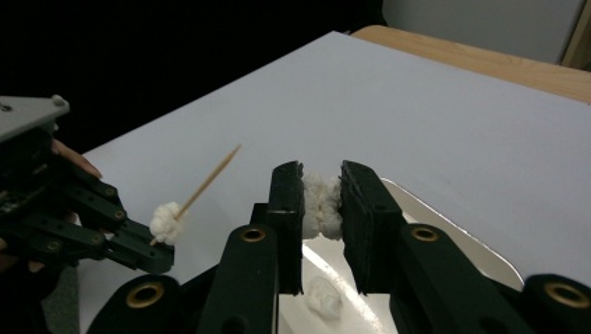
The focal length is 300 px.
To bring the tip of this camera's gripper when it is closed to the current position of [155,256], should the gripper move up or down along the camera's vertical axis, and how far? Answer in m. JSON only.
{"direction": "down", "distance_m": 0.053}

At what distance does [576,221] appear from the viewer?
0.723 ft

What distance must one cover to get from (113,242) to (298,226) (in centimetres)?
17.1

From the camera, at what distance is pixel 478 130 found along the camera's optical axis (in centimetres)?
30.8

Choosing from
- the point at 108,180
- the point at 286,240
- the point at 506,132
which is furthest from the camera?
the point at 108,180

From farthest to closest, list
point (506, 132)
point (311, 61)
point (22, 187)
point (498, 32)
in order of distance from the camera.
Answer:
1. point (498, 32)
2. point (311, 61)
3. point (506, 132)
4. point (22, 187)

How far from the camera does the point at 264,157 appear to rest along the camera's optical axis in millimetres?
354

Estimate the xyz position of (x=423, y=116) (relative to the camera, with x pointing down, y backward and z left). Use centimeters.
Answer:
(-5.7, -34.3, -14.5)

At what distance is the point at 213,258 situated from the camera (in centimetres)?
26.9

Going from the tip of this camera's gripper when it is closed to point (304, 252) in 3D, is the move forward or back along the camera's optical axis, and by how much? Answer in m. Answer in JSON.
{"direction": "forward", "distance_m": 0.139}

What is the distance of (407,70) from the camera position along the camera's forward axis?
421mm

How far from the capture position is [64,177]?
8.01 inches

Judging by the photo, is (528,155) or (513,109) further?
(513,109)

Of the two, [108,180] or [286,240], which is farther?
[108,180]

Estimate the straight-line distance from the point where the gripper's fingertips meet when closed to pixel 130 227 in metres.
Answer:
0.161

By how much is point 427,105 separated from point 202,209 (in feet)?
0.922

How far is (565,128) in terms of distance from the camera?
0.933 feet

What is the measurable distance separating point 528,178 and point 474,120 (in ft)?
0.289

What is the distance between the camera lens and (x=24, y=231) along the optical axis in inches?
6.99

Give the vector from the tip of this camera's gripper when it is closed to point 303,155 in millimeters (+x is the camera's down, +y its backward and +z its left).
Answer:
(-19, -230, 0)

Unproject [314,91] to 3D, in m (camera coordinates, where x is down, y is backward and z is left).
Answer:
(-0.109, -0.437, -0.028)

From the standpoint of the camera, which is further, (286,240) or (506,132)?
(506,132)

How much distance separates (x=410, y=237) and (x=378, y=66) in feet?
1.398

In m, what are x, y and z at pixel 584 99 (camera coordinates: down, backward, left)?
(-0.073, -0.326, -0.314)

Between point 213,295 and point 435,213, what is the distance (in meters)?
0.216

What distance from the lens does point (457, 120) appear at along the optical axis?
0.325 metres

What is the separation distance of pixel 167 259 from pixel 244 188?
5.08 inches
